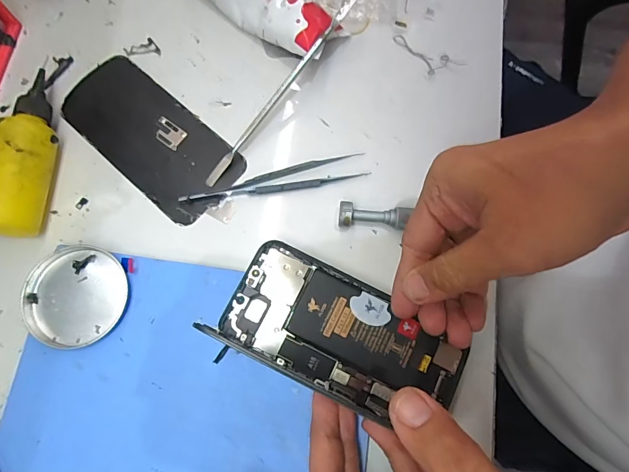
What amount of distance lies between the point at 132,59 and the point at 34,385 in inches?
9.67

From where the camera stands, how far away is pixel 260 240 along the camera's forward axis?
27.6cm

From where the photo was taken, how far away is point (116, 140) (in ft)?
0.964

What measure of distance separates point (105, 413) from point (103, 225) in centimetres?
12.5

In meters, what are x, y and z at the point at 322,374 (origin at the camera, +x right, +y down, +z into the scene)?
(0.005, 0.084, 0.238)

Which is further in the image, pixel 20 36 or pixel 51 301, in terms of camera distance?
pixel 20 36

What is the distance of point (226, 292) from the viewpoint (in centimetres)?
25.9

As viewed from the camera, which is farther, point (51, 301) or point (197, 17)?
point (197, 17)

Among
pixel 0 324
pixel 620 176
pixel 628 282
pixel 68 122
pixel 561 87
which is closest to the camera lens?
pixel 620 176

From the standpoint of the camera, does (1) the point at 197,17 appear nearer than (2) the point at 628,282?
No

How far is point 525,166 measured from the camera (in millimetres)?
176

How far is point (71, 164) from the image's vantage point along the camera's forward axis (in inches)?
11.42

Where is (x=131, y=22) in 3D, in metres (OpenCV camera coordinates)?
(-0.150, -0.175, 0.322)

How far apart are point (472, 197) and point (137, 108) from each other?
251mm

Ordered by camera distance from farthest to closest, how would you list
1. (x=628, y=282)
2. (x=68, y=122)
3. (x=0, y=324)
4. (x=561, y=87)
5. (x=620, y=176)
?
1. (x=561, y=87)
2. (x=68, y=122)
3. (x=0, y=324)
4. (x=628, y=282)
5. (x=620, y=176)

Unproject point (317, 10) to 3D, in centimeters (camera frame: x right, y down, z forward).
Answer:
(0.3, -17.0, 29.8)

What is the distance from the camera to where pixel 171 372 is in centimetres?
24.6

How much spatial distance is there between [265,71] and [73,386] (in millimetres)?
259

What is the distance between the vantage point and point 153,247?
0.275 meters

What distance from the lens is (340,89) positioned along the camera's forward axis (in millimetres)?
306

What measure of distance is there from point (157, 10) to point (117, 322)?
25.3 centimetres

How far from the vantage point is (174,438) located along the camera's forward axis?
9.28 inches

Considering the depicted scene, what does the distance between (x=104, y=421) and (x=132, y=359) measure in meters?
0.038
